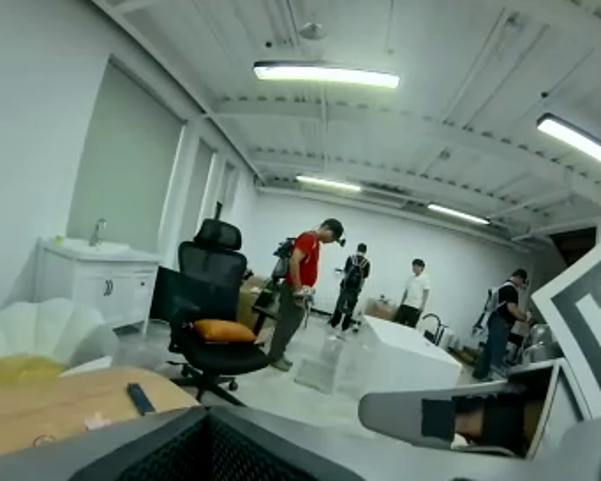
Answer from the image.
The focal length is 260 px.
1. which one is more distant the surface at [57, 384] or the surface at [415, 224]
The surface at [415, 224].
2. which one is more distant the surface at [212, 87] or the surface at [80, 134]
The surface at [212, 87].
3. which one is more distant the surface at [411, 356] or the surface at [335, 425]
The surface at [411, 356].
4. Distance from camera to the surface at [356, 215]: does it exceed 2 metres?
Yes.
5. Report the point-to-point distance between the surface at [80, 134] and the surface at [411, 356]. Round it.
3.1 metres.
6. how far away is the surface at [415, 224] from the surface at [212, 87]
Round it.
4.2 metres.
